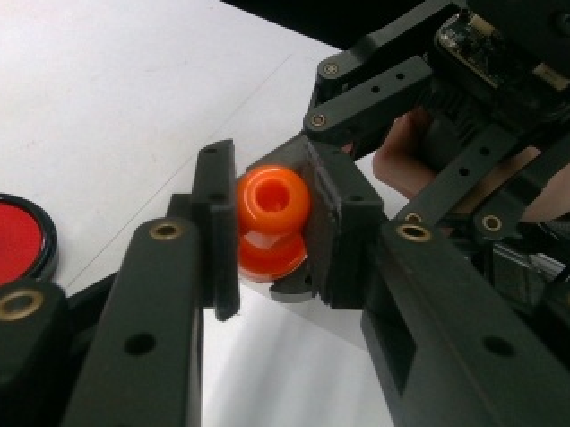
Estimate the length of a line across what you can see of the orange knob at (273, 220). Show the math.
Physical span ≈ 3.0 cm
Endpoints: (273, 165), (273, 278)
Apparent span = 278 - 165 = 113 px
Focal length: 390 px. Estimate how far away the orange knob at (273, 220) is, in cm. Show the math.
Distance = focal length × physical span / apparent span = 390 × 3.0 / 113 = 10.4 cm
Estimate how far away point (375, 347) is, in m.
0.08
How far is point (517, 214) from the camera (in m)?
0.12
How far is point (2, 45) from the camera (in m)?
0.31
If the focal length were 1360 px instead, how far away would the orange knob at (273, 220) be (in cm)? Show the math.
Distance = focal length × physical span / apparent span = 1360 × 3.0 / 113 = 36.1 cm
